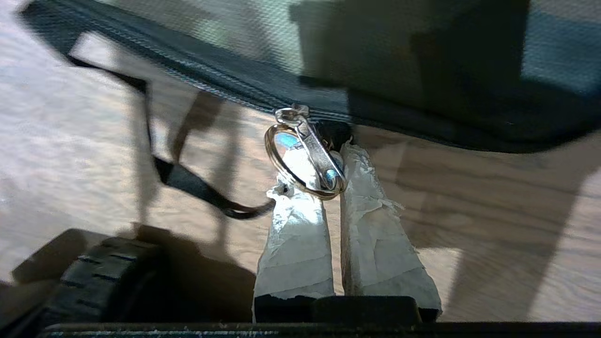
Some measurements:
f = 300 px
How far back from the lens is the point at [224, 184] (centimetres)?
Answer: Around 34 centimetres
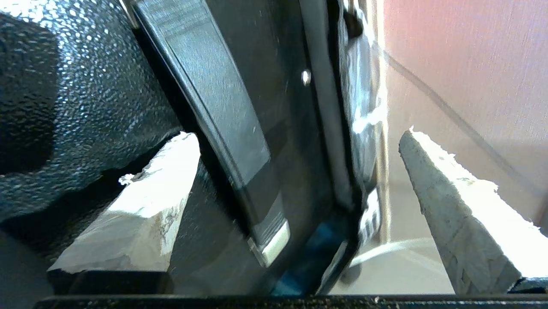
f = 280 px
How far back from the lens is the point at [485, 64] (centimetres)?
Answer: Around 37 centimetres
